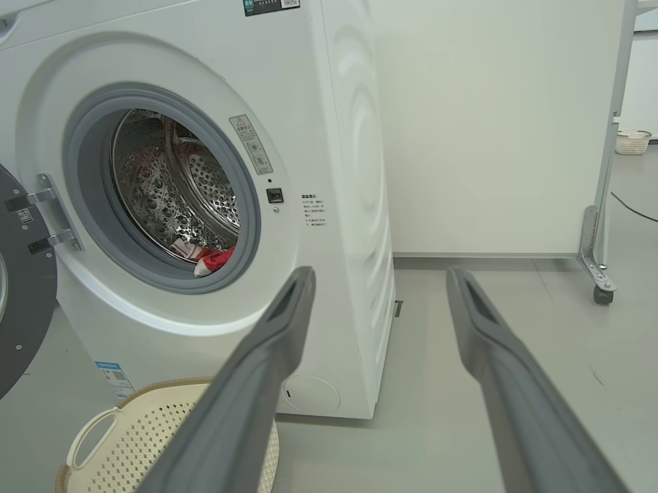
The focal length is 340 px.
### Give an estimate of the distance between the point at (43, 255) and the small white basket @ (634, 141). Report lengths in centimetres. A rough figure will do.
About 332cm, straight-line.

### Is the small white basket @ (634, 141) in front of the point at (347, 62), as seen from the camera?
no

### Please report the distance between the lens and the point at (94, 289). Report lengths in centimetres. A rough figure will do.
Roughly 65cm from the viewpoint.

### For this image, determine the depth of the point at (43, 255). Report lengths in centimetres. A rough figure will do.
Around 58cm.

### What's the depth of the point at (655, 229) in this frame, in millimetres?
1217mm.

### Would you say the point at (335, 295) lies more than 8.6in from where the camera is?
yes

